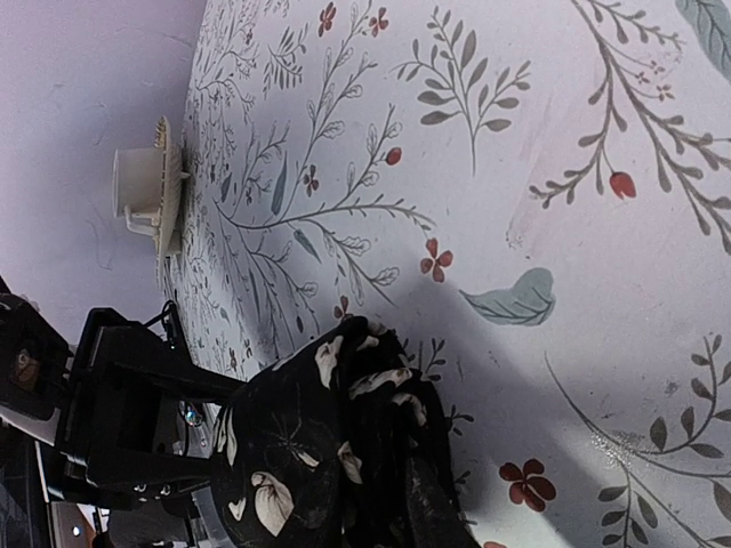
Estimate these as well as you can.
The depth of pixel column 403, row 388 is 10 cm.
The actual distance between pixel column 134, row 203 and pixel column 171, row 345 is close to 21 cm.
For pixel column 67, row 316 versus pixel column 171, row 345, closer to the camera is pixel column 171, row 345.
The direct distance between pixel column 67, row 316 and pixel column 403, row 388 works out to 74 cm.
